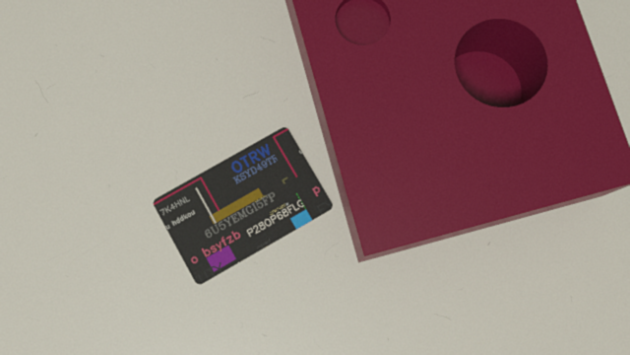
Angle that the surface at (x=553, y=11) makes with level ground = 0°
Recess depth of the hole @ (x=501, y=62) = 5 cm
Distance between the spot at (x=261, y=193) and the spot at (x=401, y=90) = 10 cm
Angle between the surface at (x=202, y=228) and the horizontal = 0°
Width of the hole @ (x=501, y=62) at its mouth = 5 cm
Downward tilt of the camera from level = 79°
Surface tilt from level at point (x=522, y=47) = 90°
